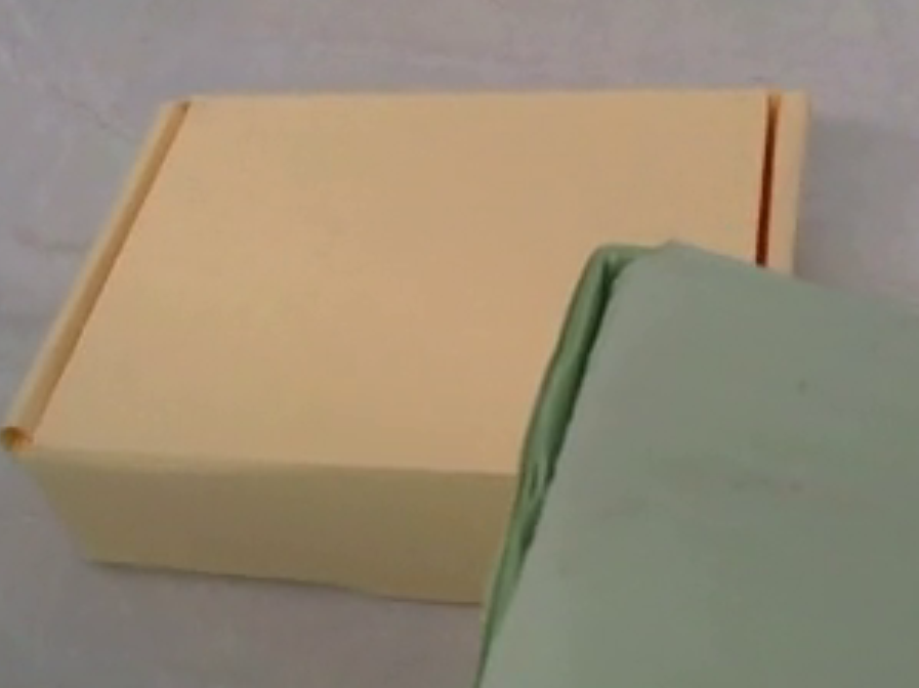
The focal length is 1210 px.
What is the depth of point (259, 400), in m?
0.235
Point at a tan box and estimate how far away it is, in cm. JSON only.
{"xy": [287, 376], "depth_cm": 23.7}
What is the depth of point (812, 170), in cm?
30.3
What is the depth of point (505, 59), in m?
0.352
